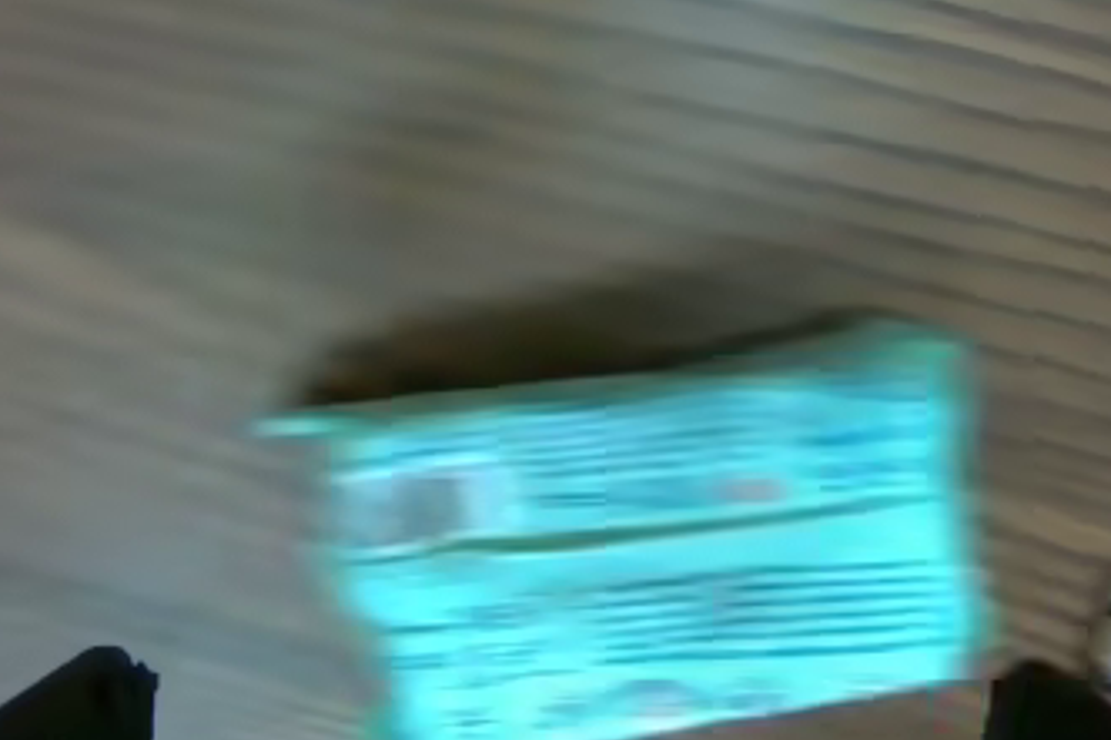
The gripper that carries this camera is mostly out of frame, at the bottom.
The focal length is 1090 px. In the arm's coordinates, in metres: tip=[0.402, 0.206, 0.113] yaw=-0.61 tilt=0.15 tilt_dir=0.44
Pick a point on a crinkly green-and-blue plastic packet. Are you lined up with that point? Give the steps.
Crinkly green-and-blue plastic packet: at (640, 554)
Going straight down, the gripper lands at: (551, 317)
Error right in the image ~ 0.014 m
Error up in the image ~ -0.035 m
Image right, in the arm's axes = (cos(yaw), sin(yaw)) = (cos(-0.61), sin(-0.61)) = (0.820, -0.573)
Image up, in the arm's axes = (-sin(yaw), cos(yaw)) = (0.573, 0.820)
Move = error right * image right + error up * image up = 0.014 * (0.820, -0.573) + (-0.035) * (0.573, 0.820) = (-0.009, -0.037) m
New position = tip + move = (0.402, 0.206) + (-0.009, -0.037) = (0.393, 0.169) m
Length of the move = sqrt((-0.009)**2 + (-0.037)**2) = 0.038 m
Lined up (within 0.02 m)? 0.038 >= 0.02, so no
